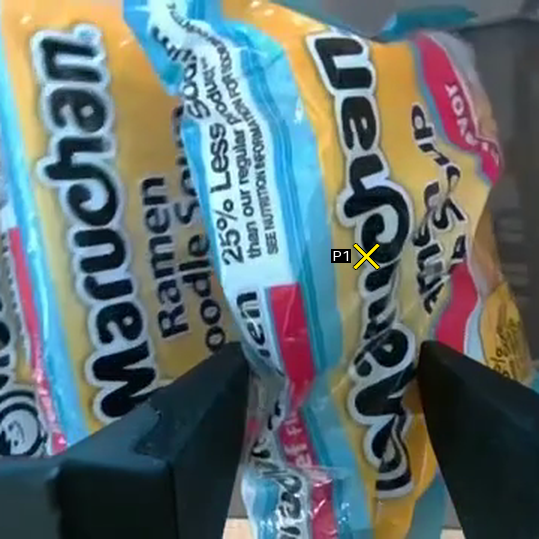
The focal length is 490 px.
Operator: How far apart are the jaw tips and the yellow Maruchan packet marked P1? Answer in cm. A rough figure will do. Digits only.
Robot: 3
